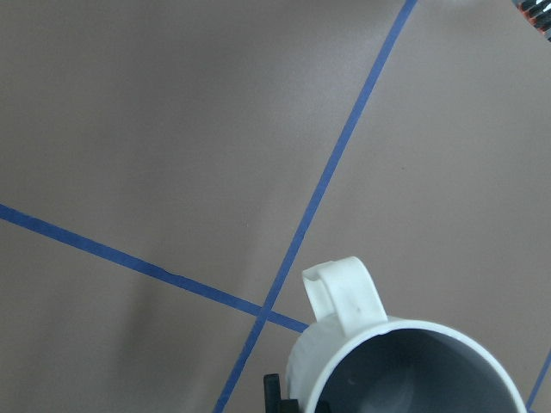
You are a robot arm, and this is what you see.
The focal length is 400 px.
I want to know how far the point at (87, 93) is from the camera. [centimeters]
30.3 centimeters
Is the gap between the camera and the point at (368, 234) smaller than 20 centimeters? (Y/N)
N
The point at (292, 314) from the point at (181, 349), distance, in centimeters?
10.6 centimeters
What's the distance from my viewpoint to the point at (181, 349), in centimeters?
35.0 centimeters
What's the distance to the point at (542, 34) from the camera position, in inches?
17.5 inches
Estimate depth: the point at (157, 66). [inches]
12.5 inches
